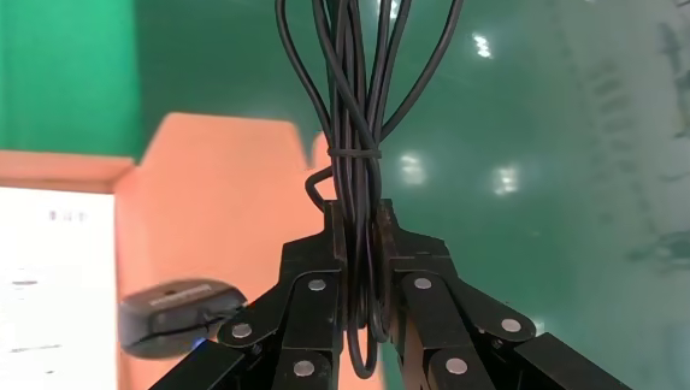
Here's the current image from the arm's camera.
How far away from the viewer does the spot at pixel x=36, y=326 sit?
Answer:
It's roughly 372 millimetres from the lens.
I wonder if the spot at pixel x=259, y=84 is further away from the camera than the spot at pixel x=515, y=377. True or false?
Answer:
True
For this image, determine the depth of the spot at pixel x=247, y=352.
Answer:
95 millimetres, roughly.
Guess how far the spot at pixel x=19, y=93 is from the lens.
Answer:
It's 411 millimetres away.
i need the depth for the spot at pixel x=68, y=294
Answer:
About 392 millimetres.
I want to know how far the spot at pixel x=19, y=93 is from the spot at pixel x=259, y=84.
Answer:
My estimate is 246 millimetres.
